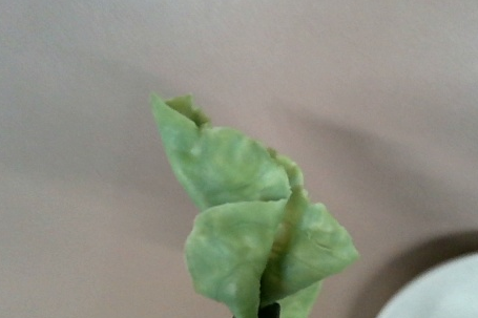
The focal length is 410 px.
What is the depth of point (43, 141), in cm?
30.4
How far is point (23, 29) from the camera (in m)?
0.28
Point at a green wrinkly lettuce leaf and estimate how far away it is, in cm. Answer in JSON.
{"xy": [264, 246], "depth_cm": 13.8}
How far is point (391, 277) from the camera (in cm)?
30.1
